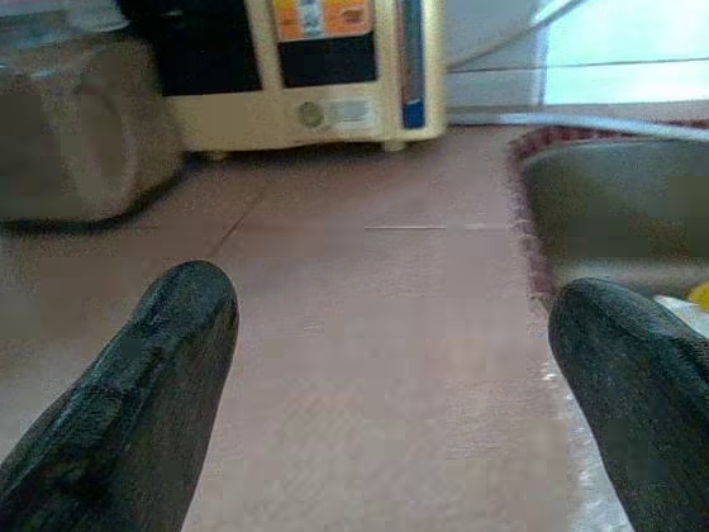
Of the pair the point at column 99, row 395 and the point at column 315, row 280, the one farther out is the point at column 315, row 280.
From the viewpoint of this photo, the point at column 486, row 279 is 27 centimeters away.
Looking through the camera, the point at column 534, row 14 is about 48 centimeters away.
